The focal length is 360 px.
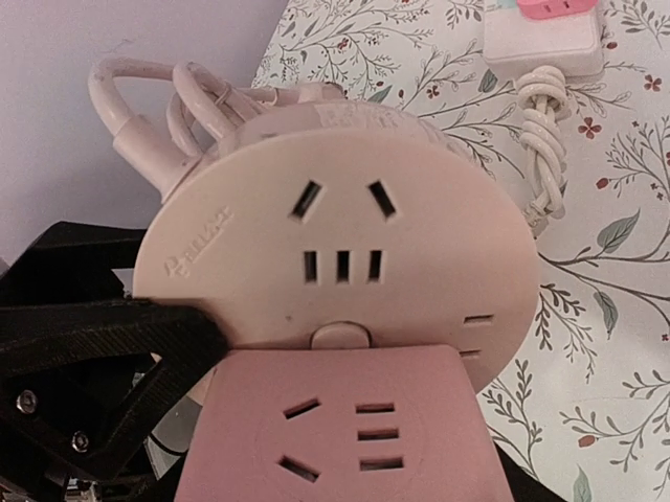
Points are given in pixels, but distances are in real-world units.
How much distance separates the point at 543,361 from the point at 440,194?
0.565 ft

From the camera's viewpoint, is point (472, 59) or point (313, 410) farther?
point (472, 59)

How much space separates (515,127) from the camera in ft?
0.683

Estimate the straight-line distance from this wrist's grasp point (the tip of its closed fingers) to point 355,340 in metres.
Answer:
0.035

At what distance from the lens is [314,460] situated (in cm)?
5.3

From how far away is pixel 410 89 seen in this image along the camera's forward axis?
276mm

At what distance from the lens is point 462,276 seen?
7.2 centimetres

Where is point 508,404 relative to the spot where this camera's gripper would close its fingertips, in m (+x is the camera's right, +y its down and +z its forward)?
(0.105, 0.043, 0.096)

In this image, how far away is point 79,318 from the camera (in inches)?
2.63

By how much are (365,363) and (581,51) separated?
8.13 inches

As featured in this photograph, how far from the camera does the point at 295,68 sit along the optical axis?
16.25 inches

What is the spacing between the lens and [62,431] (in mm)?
72

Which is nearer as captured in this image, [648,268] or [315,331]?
[315,331]

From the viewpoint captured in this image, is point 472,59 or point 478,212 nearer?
point 478,212

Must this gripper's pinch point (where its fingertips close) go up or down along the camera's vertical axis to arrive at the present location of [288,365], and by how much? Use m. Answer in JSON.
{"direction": "up", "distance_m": 0.028}

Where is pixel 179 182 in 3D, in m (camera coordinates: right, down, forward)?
(-0.033, -0.014, 0.069)

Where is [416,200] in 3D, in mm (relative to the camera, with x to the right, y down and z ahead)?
(15, -9, 64)

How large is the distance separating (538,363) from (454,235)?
164mm

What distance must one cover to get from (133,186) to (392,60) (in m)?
0.443

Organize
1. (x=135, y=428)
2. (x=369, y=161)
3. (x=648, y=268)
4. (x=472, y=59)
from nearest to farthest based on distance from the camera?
1. (x=369, y=161)
2. (x=135, y=428)
3. (x=648, y=268)
4. (x=472, y=59)

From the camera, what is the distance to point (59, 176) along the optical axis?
42.6 centimetres

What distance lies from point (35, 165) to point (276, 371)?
0.565 m

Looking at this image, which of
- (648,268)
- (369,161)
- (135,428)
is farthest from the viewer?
(648,268)

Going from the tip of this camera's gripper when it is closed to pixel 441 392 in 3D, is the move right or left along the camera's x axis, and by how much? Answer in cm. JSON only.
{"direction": "right", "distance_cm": 2.0}

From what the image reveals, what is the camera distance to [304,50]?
15.97 inches

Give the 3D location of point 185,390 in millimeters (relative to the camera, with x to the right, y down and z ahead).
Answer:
(-39, 36, 82)

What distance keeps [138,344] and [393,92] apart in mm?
287
